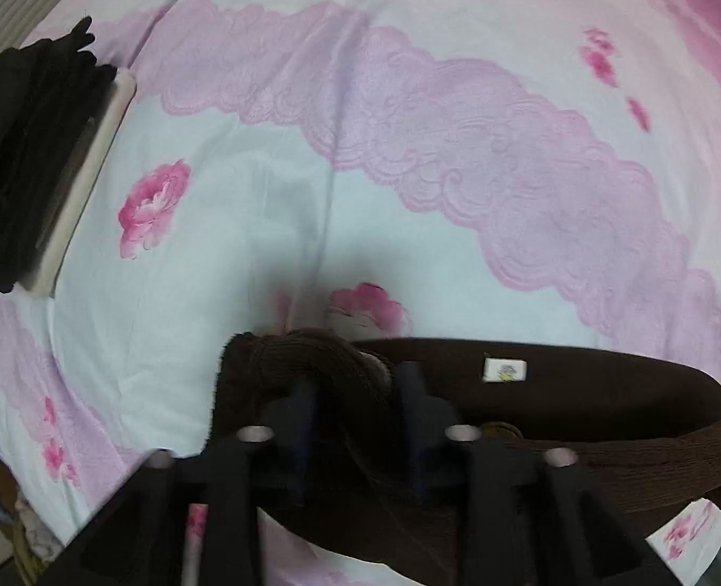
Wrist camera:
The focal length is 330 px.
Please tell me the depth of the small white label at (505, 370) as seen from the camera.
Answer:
Roughly 15.4 cm
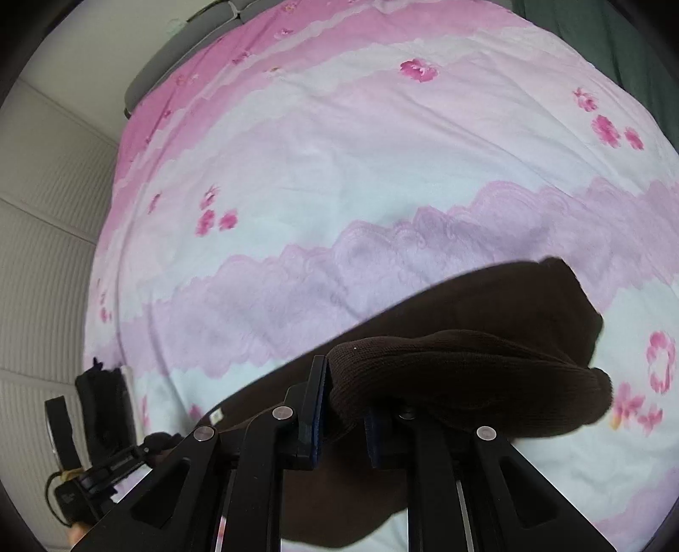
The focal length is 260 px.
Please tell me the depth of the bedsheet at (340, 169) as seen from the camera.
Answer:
Roughly 27.6 cm
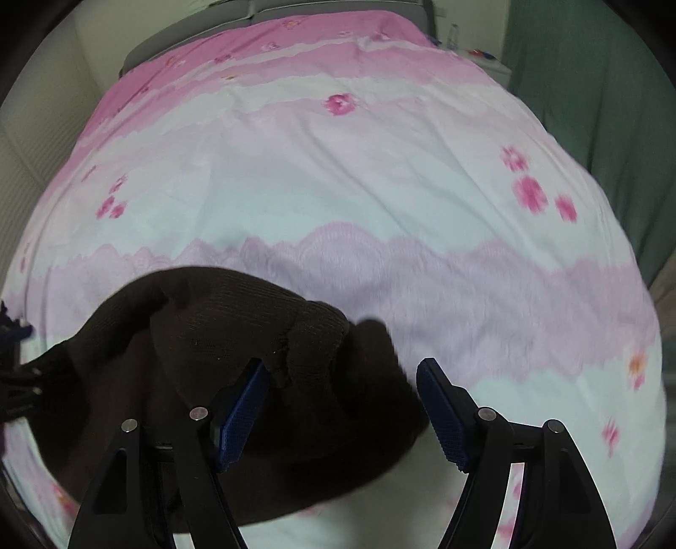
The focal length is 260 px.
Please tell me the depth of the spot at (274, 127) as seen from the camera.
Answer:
Roughly 29.2 cm
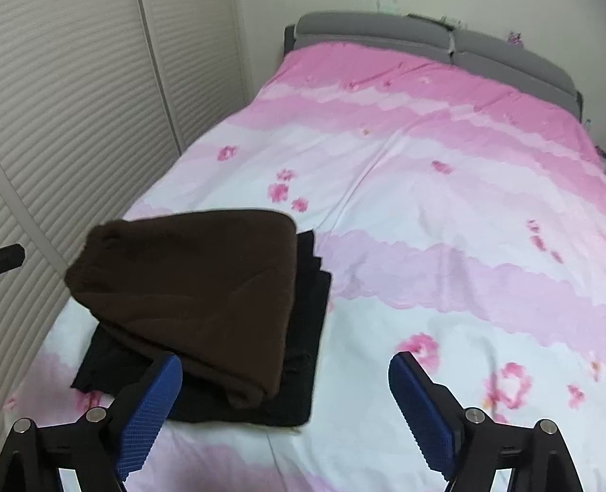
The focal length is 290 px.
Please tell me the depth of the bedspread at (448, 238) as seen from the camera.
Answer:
Roughly 47.8 cm
